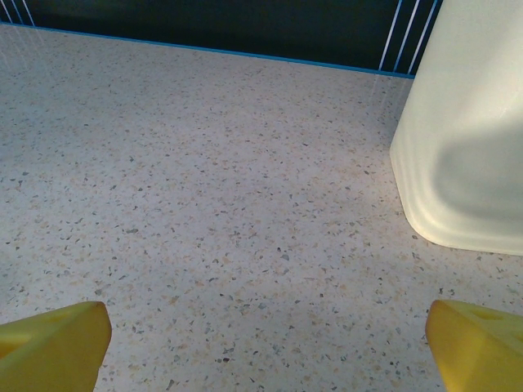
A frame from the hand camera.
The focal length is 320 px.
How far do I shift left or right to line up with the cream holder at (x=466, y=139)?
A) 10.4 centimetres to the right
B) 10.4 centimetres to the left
A) 10.4 centimetres to the right
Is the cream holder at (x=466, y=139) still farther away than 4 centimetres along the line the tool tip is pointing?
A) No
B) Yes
B) Yes
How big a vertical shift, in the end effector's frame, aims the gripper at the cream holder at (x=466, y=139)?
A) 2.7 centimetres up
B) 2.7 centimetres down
A) 2.7 centimetres up
